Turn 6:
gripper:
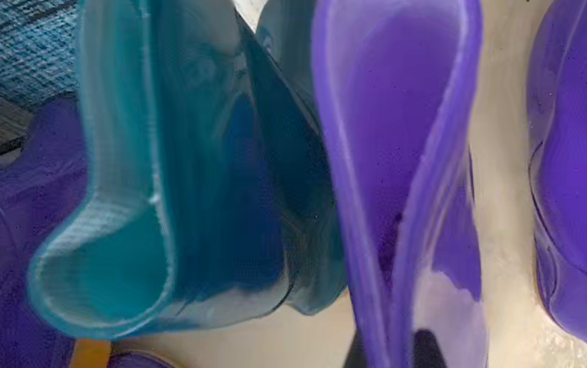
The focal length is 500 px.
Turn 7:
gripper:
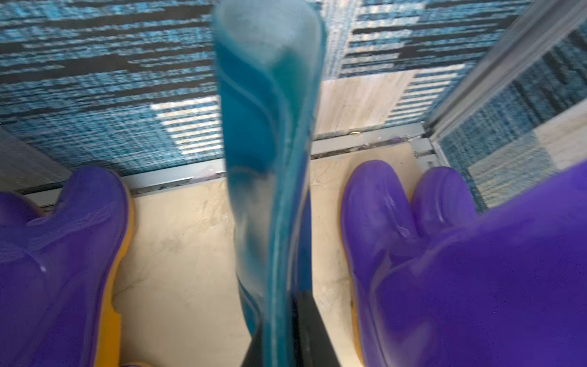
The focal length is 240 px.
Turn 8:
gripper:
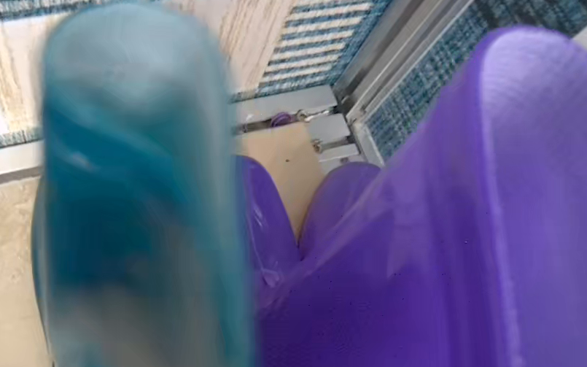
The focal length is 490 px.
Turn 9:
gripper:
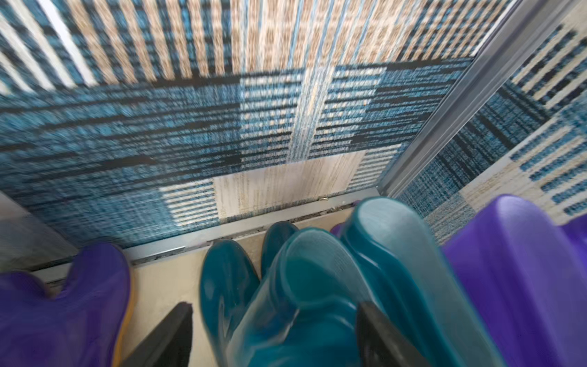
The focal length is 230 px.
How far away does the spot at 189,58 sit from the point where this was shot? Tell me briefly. Approximately 19.9 cm.
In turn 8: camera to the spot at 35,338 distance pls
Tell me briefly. Its depth is about 29.9 cm.
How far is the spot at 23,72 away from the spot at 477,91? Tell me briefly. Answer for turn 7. Somewhere around 50.0 cm.
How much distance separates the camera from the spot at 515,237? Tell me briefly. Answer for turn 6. I'd say 36.5 cm.
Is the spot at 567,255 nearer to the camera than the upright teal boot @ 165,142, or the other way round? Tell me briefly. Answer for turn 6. That's the upright teal boot @ 165,142.
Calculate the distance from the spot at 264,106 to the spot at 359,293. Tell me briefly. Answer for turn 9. About 21.4 cm apart.
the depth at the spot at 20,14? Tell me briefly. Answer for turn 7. It's roughly 15.8 cm from the lens.
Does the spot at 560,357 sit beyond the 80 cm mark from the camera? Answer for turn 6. no
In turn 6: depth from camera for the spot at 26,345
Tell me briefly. Close to 36.6 cm.
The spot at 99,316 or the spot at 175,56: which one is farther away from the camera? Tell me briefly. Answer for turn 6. The spot at 175,56 is further.
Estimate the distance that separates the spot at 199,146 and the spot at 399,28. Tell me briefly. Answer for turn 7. About 28.2 cm.
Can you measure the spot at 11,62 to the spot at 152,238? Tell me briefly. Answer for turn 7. Roughly 20.4 cm.
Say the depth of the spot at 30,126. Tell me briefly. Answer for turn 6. 48.3 cm.
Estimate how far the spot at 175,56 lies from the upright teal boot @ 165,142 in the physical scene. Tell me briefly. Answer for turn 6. It's about 3.2 cm.
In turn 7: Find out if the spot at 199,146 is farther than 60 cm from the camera no
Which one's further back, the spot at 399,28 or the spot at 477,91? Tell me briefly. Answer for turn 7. The spot at 477,91, it's more distant.
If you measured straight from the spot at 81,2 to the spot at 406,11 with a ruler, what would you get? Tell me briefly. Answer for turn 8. Roughly 24.3 cm.
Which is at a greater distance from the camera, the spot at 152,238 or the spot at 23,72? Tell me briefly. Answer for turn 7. The spot at 152,238, it's more distant.
